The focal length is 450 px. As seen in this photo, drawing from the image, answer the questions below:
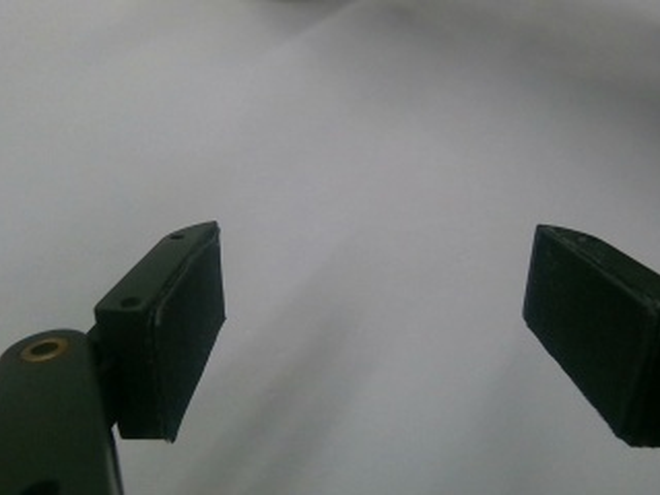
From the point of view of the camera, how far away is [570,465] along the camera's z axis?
0.513 feet

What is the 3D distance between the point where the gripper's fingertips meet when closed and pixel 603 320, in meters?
0.052

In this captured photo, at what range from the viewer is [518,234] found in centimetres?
21.0

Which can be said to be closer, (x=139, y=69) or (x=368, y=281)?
(x=368, y=281)

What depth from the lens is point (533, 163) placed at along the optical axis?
238mm

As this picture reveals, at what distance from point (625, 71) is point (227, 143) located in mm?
273

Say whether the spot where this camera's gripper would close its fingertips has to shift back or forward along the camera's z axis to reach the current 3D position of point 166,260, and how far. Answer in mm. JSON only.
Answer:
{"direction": "back", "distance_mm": 29}

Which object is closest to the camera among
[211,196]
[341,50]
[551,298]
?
[551,298]

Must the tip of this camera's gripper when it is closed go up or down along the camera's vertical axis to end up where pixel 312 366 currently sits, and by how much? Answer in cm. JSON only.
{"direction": "down", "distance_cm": 4.0}

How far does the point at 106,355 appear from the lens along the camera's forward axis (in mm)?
70

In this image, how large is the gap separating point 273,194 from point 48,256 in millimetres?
90

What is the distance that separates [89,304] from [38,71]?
13.4cm

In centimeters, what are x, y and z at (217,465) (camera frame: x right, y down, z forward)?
(-3.5, 6.7, 13.8)

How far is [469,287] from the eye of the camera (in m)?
0.190

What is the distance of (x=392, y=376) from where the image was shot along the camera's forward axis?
0.536 ft

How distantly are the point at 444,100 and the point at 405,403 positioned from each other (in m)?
0.174

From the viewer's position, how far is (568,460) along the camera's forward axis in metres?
0.157

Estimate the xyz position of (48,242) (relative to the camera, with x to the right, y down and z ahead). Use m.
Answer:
(-0.107, -0.002, 0.169)

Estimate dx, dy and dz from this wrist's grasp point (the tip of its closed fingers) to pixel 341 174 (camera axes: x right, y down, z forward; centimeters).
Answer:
(-0.4, -3.7, 10.1)

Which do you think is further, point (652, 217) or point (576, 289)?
point (652, 217)

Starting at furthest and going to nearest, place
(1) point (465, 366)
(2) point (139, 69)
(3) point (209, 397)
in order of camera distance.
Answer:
(2) point (139, 69)
(1) point (465, 366)
(3) point (209, 397)

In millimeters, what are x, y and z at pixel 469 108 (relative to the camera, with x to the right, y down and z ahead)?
(79, -79, 255)

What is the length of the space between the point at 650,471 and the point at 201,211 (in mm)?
197

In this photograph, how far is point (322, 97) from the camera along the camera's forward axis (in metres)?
0.239

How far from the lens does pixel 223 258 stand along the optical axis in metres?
0.178

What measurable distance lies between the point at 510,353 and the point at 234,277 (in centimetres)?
11.3
